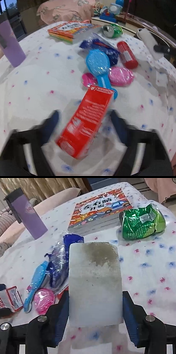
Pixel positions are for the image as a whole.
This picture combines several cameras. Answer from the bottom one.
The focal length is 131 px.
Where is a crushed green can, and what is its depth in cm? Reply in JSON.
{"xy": [141, 224], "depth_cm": 20.9}
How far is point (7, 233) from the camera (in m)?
1.652
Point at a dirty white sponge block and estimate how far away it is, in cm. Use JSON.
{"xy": [95, 284], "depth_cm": 11.2}
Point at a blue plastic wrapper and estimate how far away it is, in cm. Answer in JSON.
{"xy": [60, 258], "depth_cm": 21.7}
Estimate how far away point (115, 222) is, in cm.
27.9
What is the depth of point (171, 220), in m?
0.222
